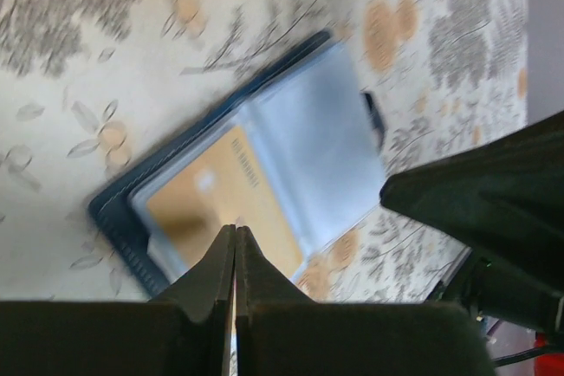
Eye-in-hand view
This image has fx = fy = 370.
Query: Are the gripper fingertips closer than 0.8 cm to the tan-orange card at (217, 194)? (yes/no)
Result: no
